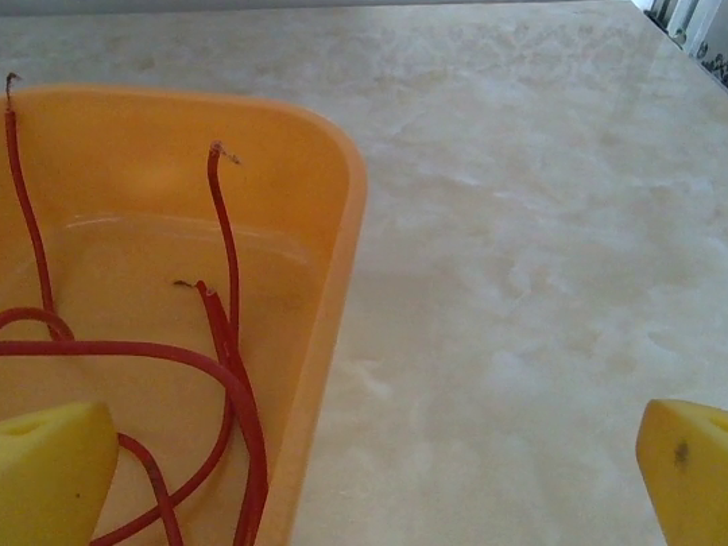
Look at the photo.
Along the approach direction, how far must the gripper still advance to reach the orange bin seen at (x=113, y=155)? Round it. Roughly 14 centimeters
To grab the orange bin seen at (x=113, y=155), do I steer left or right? Left
